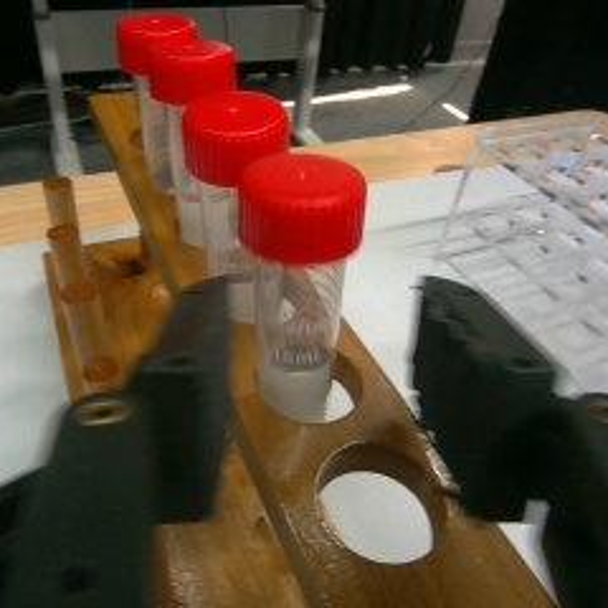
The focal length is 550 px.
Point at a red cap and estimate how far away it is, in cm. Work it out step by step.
Pixel: (302, 188)
Endpoints: (241, 209), (363, 209)
Size in the image = 363 - 241 = 122 px
Real size ≈ 1.9 cm
Distance from the camera = focal length · real size / size in the image = 550 · 1.9 / 122 = 8.6 cm
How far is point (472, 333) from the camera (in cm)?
8.2
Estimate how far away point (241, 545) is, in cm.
16.0
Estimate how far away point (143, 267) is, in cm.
25.3
